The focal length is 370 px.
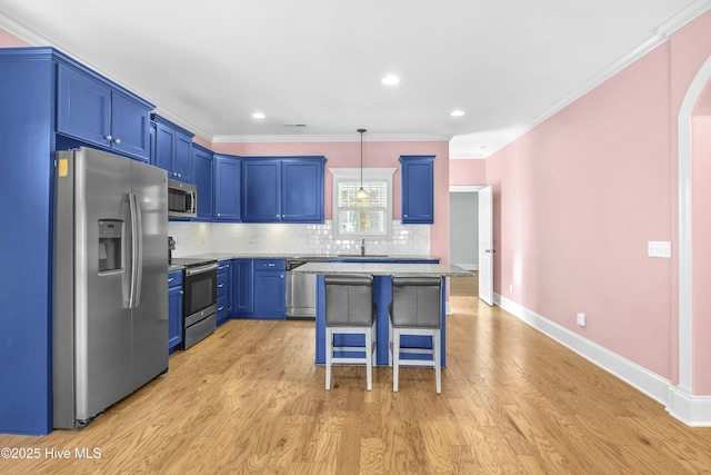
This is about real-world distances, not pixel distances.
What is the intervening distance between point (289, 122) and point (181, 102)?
143cm

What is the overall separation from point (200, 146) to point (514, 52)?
13.3ft

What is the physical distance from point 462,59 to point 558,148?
1.92 metres

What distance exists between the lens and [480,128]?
5.57m

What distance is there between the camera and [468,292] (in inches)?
321

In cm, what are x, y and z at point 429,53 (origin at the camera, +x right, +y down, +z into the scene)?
(65, -162, 325)

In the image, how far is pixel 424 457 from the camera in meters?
2.15

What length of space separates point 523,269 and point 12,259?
5.63 metres

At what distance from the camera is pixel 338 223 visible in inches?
236

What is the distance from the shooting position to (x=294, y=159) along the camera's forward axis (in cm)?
583

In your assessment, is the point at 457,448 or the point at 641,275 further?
the point at 641,275

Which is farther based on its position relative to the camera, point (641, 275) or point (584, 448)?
point (641, 275)

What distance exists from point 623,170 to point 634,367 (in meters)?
1.72

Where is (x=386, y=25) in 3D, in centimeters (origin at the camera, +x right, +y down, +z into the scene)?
(23, -161, 280)

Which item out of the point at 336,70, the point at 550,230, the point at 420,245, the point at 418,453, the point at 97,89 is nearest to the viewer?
the point at 418,453

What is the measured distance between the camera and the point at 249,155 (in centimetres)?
616

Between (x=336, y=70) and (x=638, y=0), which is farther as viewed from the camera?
(x=336, y=70)

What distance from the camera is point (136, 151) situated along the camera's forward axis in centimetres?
326

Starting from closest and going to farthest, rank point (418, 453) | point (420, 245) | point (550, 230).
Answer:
point (418, 453)
point (550, 230)
point (420, 245)

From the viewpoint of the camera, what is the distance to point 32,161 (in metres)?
2.35

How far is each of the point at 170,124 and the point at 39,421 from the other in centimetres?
315

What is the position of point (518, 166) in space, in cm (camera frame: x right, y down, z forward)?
(250, -109, 566)

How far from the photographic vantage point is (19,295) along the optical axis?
235cm
